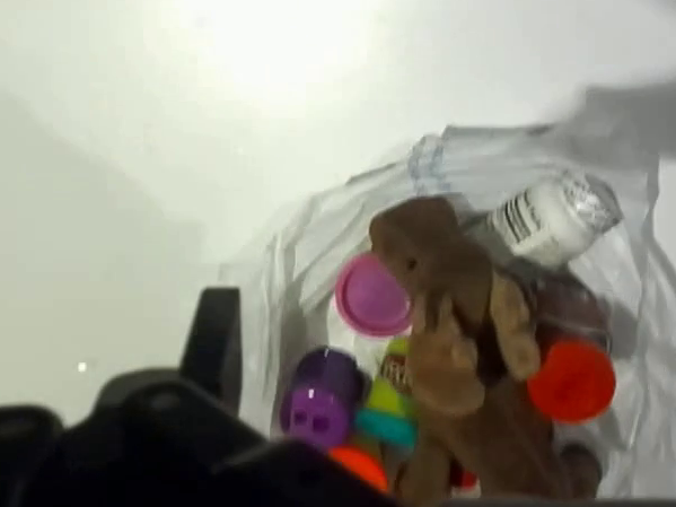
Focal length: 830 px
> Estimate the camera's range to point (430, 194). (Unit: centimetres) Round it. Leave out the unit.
45
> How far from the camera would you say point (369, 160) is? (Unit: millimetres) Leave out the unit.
519
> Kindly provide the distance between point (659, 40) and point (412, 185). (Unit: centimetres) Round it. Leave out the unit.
17
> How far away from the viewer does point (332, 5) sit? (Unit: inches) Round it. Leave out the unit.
19
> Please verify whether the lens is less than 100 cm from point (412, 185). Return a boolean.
true
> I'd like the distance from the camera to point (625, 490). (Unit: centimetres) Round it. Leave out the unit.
53
